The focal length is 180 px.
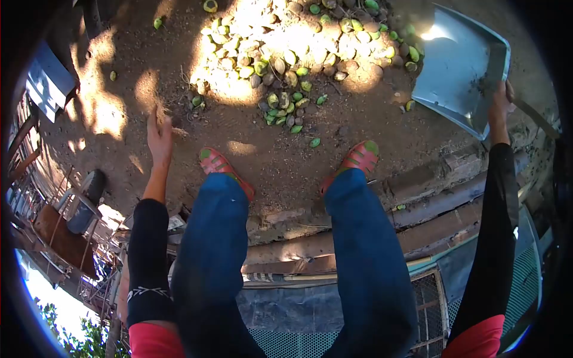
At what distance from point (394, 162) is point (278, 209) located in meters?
0.457

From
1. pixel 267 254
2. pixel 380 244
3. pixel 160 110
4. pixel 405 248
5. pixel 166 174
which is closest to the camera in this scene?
pixel 380 244

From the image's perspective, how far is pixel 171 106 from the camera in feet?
1.363

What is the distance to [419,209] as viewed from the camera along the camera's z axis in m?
0.540

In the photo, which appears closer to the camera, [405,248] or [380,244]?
[380,244]

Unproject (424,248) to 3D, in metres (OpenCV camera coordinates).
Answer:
(0.624, 0.312, 0.625)

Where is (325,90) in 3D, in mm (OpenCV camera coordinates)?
(85, -210, 383)

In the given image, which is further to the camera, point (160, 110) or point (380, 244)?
point (160, 110)

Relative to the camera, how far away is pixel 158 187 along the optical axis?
346 millimetres

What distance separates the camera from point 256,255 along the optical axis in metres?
0.747

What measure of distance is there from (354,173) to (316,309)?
101.7cm

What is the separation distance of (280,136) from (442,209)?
68.3cm

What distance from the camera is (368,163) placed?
491mm

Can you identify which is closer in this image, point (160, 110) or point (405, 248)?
point (160, 110)

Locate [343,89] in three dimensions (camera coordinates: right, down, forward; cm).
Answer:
(13.0, -21.7, 38.4)

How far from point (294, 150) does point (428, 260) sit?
104.1cm

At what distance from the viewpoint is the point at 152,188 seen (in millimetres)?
337

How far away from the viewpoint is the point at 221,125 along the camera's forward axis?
0.471 meters

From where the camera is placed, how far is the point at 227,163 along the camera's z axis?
1.827 feet

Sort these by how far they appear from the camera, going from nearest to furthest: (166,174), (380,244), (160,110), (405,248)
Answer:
(380,244), (166,174), (160,110), (405,248)

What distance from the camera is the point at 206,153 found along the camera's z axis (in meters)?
0.522

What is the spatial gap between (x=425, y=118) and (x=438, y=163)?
7.80 inches

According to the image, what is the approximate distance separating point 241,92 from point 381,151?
0.433 meters
